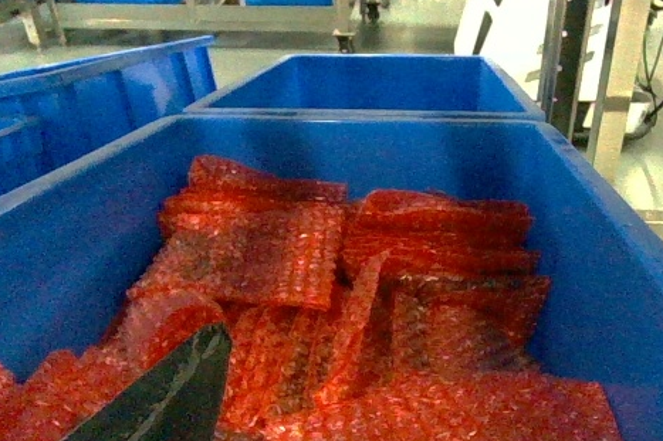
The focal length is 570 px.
The distance separating the large blue bin near <43, 263> from the fingertips is 307 millimetres.
